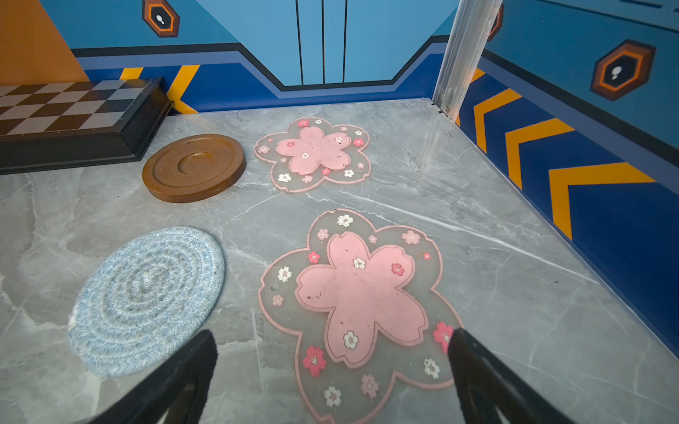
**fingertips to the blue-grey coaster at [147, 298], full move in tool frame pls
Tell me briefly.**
Go 13.9 cm left, 5.4 cm down and 7.3 cm forward.

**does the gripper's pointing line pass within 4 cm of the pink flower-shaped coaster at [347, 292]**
Nope

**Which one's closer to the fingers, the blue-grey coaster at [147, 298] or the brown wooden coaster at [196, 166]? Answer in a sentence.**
Of the brown wooden coaster at [196, 166] and the blue-grey coaster at [147, 298], the fingertips are closer to the blue-grey coaster.

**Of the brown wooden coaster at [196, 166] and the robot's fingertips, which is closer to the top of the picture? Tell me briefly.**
The brown wooden coaster at [196, 166] is closer to the top edge than the robot's fingertips.

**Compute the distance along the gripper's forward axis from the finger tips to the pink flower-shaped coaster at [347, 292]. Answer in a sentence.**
The forward distance from the fingertips along the gripper's axis to the pink flower-shaped coaster at [347, 292] is 7.7 cm.

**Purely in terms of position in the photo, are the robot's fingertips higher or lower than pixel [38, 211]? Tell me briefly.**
In the photo, the robot's fingertips appear lower than pixel [38, 211].

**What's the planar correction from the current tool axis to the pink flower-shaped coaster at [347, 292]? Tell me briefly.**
Go 1.5 cm right and 5.4 cm down.

